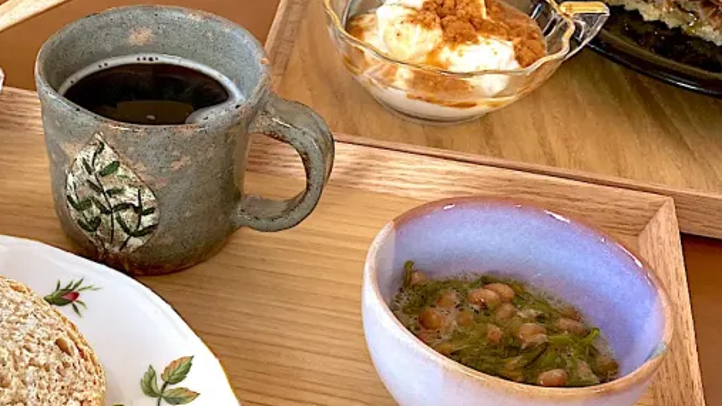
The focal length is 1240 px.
camera range to the purple rimmed bowl near <544, 271>: 39.6 cm
the gray mug with leaf design near <168, 163> range from camera: 39.8 cm
more distant: point <650, 24> or point <442, 175>: point <650, 24>
point <436, 278> z distance from camera: 39.8 cm
point-to-point distance the purple rimmed bowl near <544, 271>–the gray mug with leaf design near <168, 163>: 12.5 cm
depth to point <191, 198>: 41.3 cm
